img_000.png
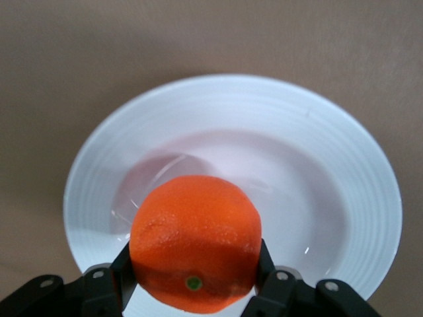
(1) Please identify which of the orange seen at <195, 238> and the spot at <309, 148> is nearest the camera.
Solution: orange seen at <195, 238>
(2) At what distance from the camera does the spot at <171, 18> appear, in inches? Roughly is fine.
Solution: 6
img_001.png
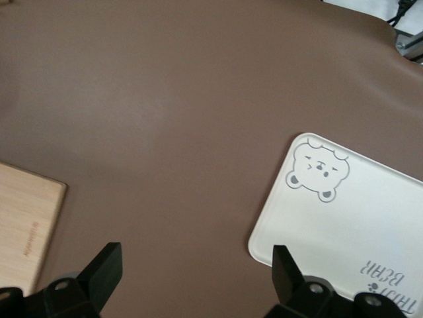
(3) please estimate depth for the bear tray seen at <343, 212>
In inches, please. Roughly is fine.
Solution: 20
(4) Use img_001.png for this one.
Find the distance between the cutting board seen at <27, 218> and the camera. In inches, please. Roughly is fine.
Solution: 19
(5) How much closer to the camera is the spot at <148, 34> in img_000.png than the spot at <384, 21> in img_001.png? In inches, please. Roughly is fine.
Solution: 13
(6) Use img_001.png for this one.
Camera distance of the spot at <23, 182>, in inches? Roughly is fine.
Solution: 19
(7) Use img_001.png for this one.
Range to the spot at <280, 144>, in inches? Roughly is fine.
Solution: 20
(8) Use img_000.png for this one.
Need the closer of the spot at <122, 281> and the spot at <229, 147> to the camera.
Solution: spot at <122, 281>
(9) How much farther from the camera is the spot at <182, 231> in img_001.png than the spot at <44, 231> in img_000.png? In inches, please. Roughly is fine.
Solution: 11
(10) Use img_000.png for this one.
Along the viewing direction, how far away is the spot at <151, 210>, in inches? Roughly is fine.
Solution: 5
